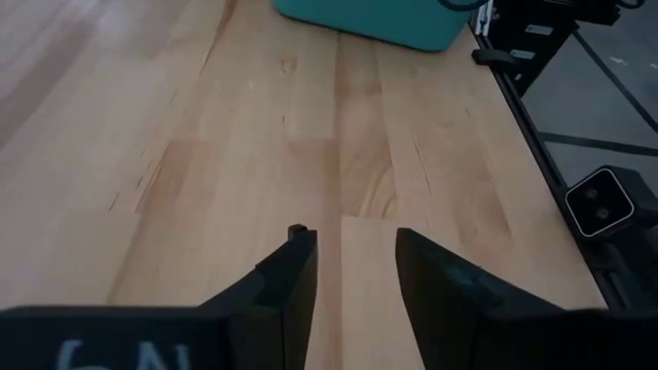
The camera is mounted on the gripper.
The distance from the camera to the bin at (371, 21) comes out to 406 mm.
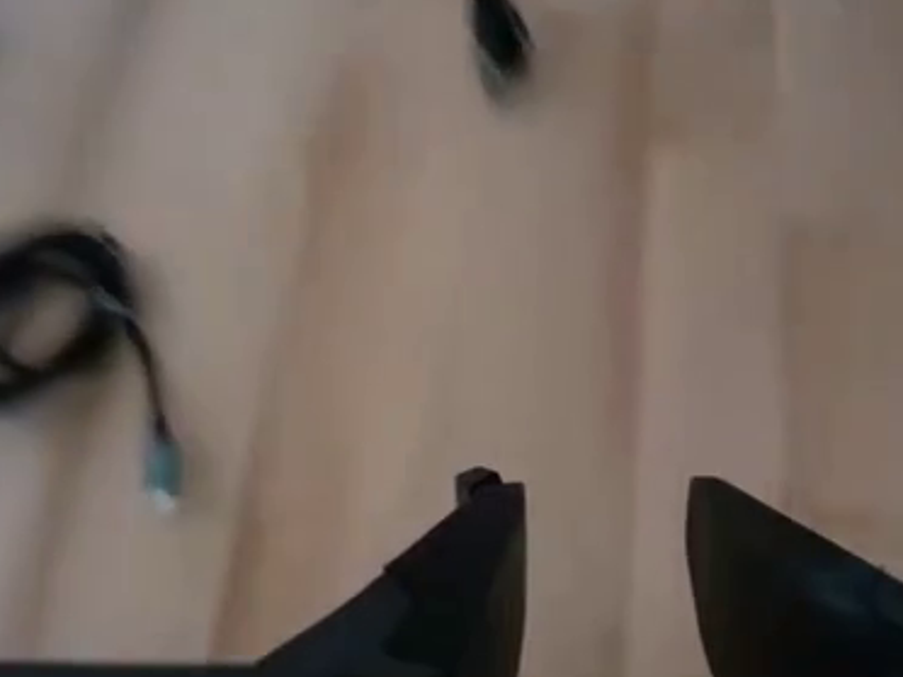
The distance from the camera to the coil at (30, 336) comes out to 335 mm.
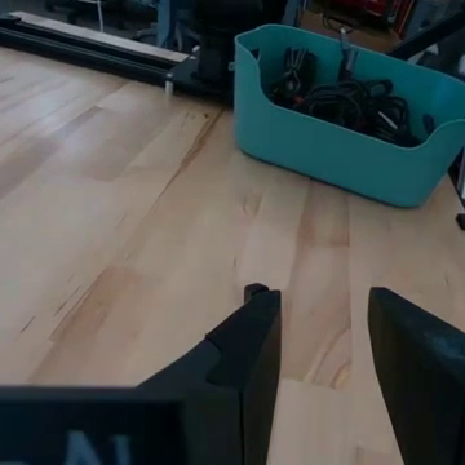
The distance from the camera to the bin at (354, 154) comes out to 462 mm.
